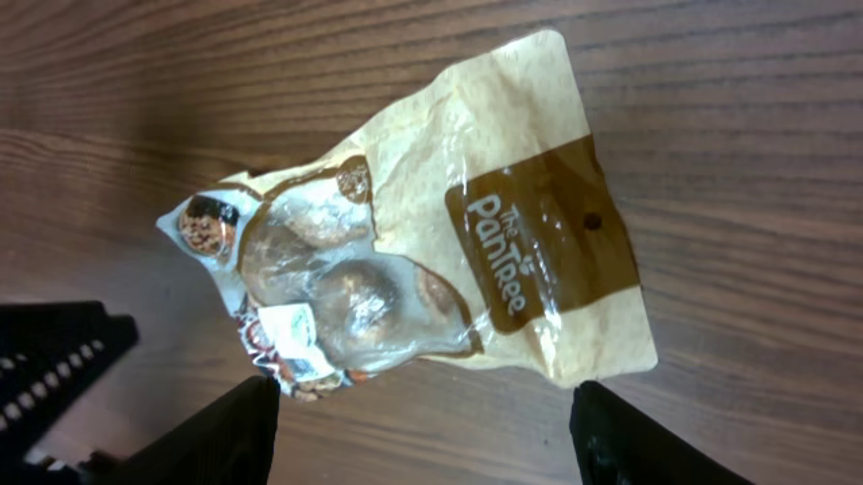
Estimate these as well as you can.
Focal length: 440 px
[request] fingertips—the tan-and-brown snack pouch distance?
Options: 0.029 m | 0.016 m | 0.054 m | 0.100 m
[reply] 0.100 m
